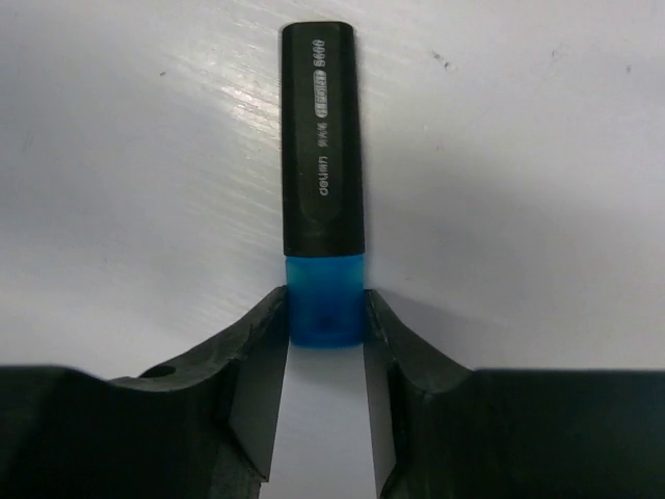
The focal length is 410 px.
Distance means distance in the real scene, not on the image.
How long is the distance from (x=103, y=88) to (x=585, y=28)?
16.1 cm

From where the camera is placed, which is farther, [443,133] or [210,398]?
[443,133]

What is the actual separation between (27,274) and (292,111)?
12.0 cm

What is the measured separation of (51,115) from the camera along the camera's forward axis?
0.468 ft

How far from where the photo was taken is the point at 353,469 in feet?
0.530

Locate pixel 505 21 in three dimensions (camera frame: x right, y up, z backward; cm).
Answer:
(5.2, 7.2, -12.9)

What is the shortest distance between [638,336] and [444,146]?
98 millimetres

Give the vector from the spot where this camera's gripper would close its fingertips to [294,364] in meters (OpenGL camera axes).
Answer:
(-0.012, -0.026, -0.006)

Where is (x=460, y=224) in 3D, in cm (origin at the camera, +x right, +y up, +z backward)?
(4.1, 0.8, -14.2)

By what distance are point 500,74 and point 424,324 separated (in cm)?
8.9

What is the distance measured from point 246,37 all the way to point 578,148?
116 millimetres

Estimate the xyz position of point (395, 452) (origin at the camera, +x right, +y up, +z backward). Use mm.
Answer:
(8, -31, -61)

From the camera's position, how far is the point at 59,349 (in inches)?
6.27

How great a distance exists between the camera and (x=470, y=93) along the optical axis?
13.4 cm

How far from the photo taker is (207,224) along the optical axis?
0.481 feet

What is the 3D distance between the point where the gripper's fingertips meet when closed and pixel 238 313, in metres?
0.033

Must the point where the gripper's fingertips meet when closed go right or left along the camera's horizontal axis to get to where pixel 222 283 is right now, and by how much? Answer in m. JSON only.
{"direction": "left", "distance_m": 0.038}

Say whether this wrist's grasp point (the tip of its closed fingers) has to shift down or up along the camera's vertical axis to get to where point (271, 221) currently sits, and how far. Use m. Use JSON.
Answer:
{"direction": "up", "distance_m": 0.028}

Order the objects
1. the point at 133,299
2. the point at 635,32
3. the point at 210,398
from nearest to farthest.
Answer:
the point at 210,398 < the point at 635,32 < the point at 133,299

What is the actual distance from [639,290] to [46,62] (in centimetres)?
22.2

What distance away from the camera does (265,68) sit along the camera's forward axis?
0.445 ft

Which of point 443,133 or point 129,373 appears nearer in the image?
point 443,133

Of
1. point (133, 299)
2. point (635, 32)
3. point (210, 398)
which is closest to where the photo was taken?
point (210, 398)

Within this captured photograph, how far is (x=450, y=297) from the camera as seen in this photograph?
147 millimetres

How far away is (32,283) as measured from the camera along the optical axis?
155 millimetres

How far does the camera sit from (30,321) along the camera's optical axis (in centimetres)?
15.8

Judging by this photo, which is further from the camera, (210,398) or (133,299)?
(133,299)
